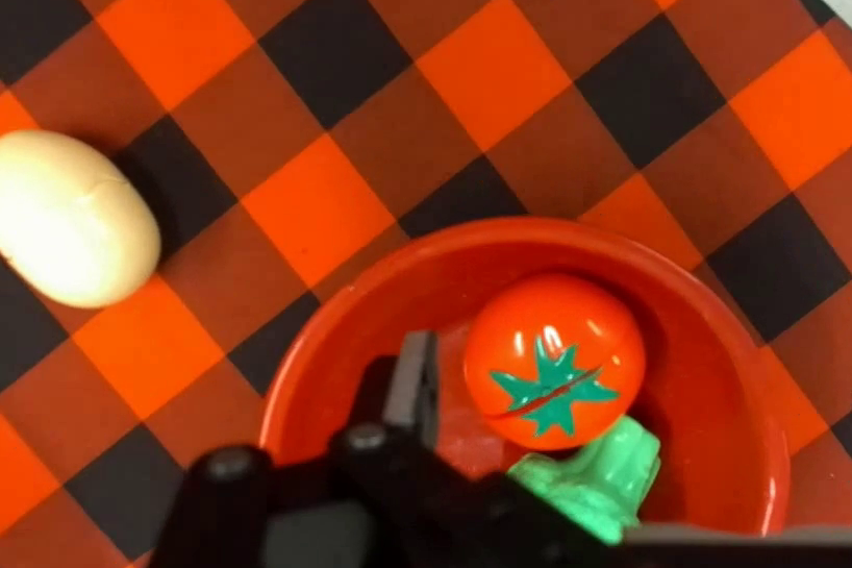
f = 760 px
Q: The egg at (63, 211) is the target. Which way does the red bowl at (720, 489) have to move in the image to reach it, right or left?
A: Left
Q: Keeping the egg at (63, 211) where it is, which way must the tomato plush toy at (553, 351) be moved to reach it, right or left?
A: Left
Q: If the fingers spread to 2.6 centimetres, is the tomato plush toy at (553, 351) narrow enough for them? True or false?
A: False
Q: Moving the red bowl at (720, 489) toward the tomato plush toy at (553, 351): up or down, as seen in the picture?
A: Up
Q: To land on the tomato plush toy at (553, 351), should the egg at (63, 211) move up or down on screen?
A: Down
